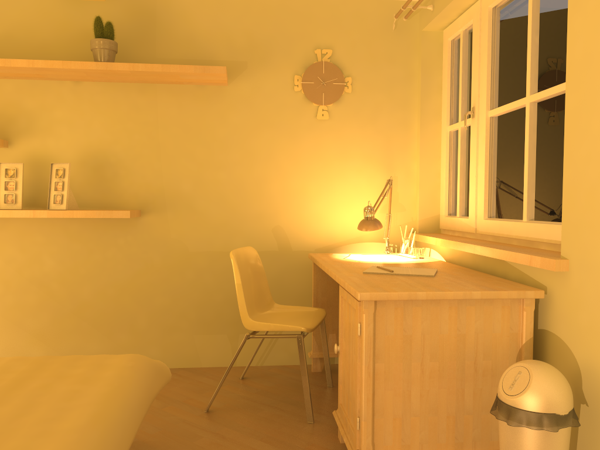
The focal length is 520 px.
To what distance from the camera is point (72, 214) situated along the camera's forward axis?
282 cm

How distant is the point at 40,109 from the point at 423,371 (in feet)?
8.54

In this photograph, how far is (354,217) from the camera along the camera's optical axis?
3288 mm

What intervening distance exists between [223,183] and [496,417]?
6.88 ft

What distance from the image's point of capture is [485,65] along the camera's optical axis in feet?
8.69

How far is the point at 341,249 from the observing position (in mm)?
3289

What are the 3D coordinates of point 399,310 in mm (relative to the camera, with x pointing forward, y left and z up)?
(1837, -351, -304)

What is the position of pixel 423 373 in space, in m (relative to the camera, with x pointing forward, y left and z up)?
(1.86, -0.44, -0.53)

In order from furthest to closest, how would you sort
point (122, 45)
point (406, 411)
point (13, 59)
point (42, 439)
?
point (122, 45), point (13, 59), point (406, 411), point (42, 439)

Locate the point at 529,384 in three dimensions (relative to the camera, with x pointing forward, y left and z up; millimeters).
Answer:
(1552, -685, -475)

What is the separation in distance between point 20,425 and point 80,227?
1886mm

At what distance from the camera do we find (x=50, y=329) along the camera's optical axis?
3.12 meters

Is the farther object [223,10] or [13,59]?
[223,10]

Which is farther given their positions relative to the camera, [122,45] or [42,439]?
[122,45]

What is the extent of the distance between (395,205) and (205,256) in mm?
1240

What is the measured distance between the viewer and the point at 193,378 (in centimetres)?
303

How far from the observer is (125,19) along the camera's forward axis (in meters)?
3.09

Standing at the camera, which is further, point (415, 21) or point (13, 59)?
point (415, 21)

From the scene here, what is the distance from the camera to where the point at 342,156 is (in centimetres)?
326

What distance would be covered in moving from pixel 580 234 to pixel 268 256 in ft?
6.26

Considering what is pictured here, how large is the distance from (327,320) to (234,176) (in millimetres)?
1047

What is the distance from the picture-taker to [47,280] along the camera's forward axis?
3106 millimetres

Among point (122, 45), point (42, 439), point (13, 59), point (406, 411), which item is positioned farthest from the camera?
point (122, 45)
